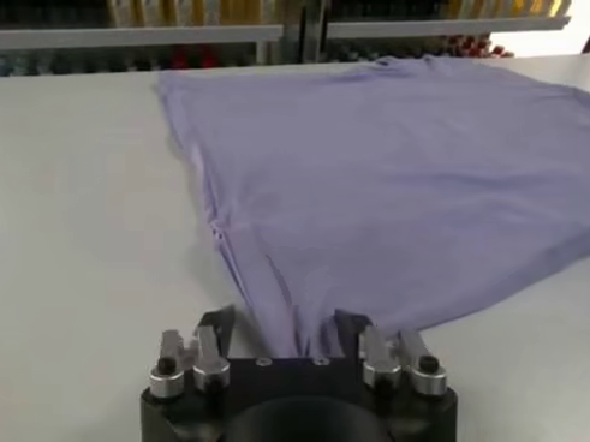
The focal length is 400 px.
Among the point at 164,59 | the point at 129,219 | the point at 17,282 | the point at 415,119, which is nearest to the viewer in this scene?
the point at 17,282

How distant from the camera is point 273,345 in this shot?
0.802 ft

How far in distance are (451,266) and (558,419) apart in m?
0.11

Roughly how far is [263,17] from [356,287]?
3.203ft

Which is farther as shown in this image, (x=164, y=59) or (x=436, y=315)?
(x=164, y=59)

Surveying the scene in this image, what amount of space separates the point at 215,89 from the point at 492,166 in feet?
1.04

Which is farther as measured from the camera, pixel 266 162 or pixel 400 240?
pixel 266 162

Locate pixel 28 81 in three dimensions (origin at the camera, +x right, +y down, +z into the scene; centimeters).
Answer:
(-31.3, -16.4, 43.9)

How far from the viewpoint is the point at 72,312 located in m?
0.22

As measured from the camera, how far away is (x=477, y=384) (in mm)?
225

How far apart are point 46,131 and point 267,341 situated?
0.980 feet

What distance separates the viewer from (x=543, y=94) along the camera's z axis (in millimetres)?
584

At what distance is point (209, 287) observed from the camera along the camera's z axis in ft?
0.82

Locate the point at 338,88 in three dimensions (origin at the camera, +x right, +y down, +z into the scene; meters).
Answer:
(0.055, -0.171, 0.522)

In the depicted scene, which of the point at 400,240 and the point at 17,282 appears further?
the point at 400,240

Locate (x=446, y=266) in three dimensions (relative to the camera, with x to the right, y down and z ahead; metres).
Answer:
(0.107, 0.032, 0.291)

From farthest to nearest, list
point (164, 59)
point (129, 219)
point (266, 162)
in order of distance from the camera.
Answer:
1. point (164, 59)
2. point (266, 162)
3. point (129, 219)

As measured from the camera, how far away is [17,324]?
0.21 meters

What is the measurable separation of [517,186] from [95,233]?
367mm

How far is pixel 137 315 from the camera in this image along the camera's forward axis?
0.741 ft

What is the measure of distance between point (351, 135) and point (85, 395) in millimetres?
342

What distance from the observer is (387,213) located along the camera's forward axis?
330 mm

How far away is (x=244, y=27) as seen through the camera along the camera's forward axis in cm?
102.2
